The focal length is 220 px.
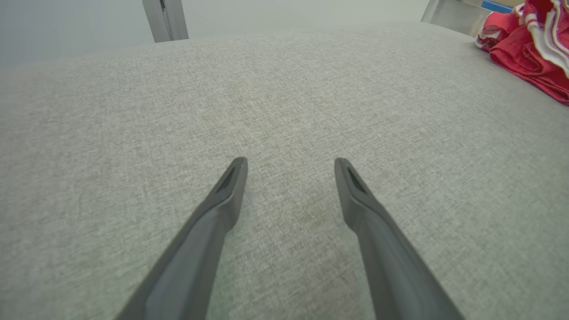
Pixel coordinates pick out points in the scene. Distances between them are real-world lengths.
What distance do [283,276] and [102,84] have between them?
18.6 centimetres

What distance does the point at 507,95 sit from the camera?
21.9cm

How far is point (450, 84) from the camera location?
8.40 inches

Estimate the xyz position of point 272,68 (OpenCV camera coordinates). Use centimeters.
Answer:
(-1.3, -7.5, 19.4)

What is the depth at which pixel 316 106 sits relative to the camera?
0.517ft

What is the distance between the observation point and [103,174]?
0.10 m

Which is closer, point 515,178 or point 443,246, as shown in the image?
point 443,246

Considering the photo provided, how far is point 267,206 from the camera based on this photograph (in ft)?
0.33

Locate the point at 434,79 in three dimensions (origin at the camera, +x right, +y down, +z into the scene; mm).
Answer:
(147, -72, 213)

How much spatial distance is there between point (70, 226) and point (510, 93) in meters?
0.38

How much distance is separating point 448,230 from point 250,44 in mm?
235

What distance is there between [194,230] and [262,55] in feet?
0.62

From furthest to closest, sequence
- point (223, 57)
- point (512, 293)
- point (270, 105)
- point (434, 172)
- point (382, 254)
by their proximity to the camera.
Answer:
1. point (223, 57)
2. point (270, 105)
3. point (434, 172)
4. point (512, 293)
5. point (382, 254)

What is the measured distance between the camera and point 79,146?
11.3 cm

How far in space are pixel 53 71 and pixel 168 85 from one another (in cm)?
10.6

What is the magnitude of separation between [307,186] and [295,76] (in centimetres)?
11.2

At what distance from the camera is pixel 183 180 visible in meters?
0.11

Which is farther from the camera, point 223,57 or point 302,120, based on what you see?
point 223,57

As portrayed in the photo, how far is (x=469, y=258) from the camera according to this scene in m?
0.10

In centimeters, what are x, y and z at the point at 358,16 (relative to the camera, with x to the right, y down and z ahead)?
(24.1, -45.8, 72.6)

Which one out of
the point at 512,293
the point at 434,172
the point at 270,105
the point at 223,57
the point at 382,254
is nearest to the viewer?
the point at 382,254

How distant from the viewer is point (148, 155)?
0.375 ft

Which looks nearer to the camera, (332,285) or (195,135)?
(332,285)
